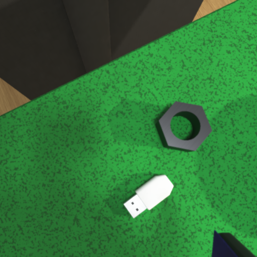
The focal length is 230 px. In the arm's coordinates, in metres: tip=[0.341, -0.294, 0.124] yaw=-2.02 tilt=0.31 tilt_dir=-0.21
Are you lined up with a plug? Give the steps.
Plug: pixel (149, 195)
Going straight down, the gripper lands at: (107, 206)
Offset right in the picture ≈ 0.030 m
Offset up in the picture ≈ 0.010 m
Picture right, in the arm's axes = (cos(yaw), sin(yaw)) = (cos(-2.02), sin(-2.02)) = (-0.434, -0.901)
Picture up, in the arm's axes = (-sin(yaw), cos(yaw)) = (0.901, -0.434)
Move = offset right * picture right + offset up * picture up = 0.030 * (-0.434, -0.901) + 0.010 * (0.901, -0.434) = (-0.004, -0.031) m
Goal = tip + move = (0.341, -0.294) + (-0.004, -0.031) = (0.337, -0.325) m
Distance to move = sqrt((-0.004)^2 + (-0.031)^2) = 0.031 m
Lined up (within 0.02 m)? 0.031 >= 0.02, so no
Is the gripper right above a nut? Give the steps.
Nut: pixel (195, 121)
Going straight down, the gripper lands at: (107, 206)
Offset right in the picture ≈ 0.064 m
Offset up in the picture ≈ 0.062 m
Picture right, in the arm's axes = (cos(yaw), sin(yaw)) = (cos(-2.02), sin(-2.02)) = (-0.434, -0.901)
Picture up, in the arm's axes = (-sin(yaw), cos(yaw)) = (0.901, -0.434)
Move = offset right * picture right + offset up * picture up = 0.064 * (-0.434, -0.901) + 0.062 * (0.901, -0.434) = (0.028, -0.085) m
Goal = tip + move = (0.341, -0.294) + (0.028, -0.085) = (0.369, -0.379) m
Distance to move = sqrt(0.028^2 + (-0.085)^2) = 0.089 m
Lined up (within 0.02 m)? 0.089 >= 0.02, so no
